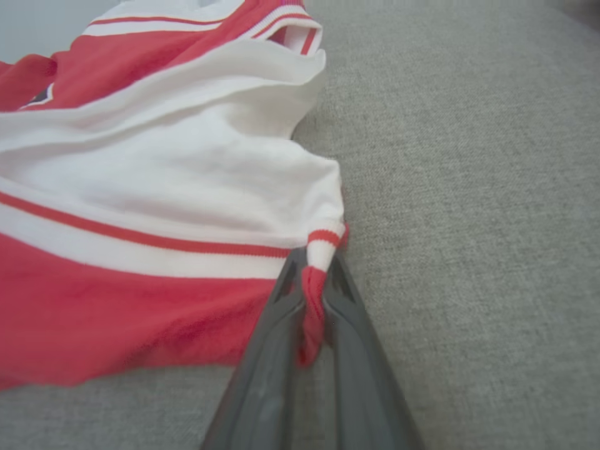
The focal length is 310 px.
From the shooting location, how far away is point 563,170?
10.0 cm

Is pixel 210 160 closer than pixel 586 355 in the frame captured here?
No

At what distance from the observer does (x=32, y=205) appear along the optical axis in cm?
11.7

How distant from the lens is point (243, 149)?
0.344 feet

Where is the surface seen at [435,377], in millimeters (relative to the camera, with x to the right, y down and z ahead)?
(35, 39, 73)

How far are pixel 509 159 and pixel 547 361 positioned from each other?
0.232 ft

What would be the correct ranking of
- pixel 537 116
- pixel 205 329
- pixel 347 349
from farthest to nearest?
pixel 537 116
pixel 205 329
pixel 347 349

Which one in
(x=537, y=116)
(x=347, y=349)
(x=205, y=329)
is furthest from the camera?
(x=537, y=116)

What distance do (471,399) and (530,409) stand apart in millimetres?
14

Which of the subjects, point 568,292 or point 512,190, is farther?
point 512,190

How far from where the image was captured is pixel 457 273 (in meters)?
0.087

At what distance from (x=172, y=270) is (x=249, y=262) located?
1.00 inches

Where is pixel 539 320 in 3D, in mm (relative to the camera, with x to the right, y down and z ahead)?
(64, 26, 75)

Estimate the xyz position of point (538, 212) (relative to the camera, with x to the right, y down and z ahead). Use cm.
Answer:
(7.7, -0.4, 9.3)

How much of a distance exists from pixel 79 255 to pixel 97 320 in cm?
2.4

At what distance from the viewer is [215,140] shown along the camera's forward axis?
0.107 metres

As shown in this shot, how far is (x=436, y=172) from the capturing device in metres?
0.110

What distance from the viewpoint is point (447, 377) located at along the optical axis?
0.073m

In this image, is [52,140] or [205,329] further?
[52,140]

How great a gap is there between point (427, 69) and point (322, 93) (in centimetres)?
5.3

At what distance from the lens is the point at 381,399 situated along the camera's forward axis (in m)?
0.054

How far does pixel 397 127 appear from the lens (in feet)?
0.419

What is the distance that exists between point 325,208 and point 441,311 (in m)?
0.047
